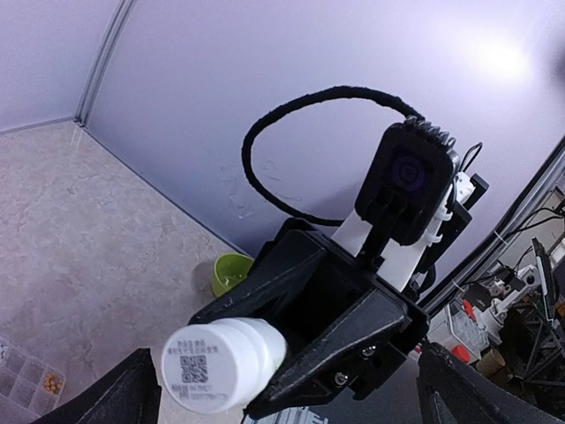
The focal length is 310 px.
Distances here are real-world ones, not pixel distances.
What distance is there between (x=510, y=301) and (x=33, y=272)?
143.3 centimetres

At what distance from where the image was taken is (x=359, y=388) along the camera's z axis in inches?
5.88

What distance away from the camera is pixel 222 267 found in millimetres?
533

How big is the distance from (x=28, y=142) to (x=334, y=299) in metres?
0.698

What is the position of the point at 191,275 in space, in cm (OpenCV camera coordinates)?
(-16.1, 10.9, 52.2)

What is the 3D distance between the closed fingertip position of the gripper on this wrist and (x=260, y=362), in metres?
0.018

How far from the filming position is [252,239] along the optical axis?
0.732m

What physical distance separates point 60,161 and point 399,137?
65.8 centimetres

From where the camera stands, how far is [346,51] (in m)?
0.543

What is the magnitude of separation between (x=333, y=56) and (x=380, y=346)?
21.90 inches

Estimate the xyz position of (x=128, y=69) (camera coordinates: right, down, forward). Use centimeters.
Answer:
(-39.1, -36.1, 66.4)

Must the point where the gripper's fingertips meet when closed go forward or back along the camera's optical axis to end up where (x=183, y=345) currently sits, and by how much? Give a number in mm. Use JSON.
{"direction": "back", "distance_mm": 21}

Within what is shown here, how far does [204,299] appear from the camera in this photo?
49.7 cm

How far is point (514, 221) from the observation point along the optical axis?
21.30 inches

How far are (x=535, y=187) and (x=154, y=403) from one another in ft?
2.363

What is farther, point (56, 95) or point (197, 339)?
point (56, 95)

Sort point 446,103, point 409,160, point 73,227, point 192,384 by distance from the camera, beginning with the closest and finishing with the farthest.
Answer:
point 192,384
point 409,160
point 73,227
point 446,103

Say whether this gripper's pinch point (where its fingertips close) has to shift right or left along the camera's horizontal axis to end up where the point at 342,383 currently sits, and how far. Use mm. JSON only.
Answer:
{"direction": "right", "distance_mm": 26}

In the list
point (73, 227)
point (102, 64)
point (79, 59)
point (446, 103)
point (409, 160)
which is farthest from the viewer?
point (102, 64)

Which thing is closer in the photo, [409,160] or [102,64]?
[409,160]

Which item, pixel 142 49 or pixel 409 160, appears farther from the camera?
pixel 142 49

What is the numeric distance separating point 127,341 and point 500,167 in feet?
2.393

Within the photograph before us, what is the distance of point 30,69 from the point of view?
1.526ft

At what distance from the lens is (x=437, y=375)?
0.260ft

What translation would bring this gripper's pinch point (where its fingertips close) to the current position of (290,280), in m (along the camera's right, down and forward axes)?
(0.002, -0.022, 0.036)

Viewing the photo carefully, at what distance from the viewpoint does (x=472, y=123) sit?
0.522 metres

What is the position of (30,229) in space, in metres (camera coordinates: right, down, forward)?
(-0.396, 0.026, 0.376)
